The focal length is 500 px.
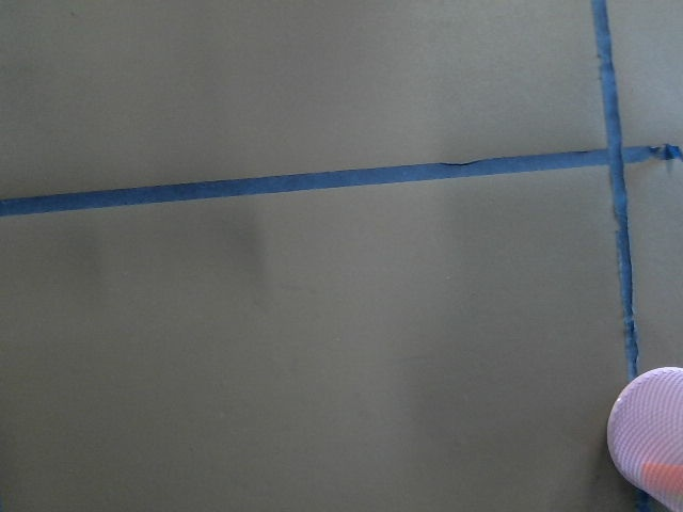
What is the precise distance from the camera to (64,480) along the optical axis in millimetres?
295

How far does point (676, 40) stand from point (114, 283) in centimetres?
38.4

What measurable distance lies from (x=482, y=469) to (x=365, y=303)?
0.128 m

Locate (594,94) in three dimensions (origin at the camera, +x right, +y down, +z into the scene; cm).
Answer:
(16.0, -10.4, 31.4)

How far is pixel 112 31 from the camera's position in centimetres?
29.6

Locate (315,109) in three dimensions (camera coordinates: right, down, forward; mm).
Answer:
(-16, -91, 303)

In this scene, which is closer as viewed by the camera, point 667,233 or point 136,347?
point 136,347

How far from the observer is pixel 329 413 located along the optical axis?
305 mm

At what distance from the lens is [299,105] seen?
30.3cm

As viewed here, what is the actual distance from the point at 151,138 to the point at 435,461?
0.264 m

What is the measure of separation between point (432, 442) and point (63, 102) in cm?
30.4

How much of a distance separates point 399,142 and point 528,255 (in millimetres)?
108

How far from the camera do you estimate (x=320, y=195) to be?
304 mm

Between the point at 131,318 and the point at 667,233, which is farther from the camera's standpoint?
the point at 667,233

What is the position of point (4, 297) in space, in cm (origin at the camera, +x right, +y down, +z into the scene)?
(-20.0, 2.3, 29.3)

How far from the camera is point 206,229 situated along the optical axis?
30.0cm

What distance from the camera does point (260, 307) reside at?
302mm

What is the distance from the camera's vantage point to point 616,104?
0.315 m

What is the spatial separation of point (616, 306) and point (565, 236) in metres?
0.056

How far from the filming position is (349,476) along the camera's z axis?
1.004 feet
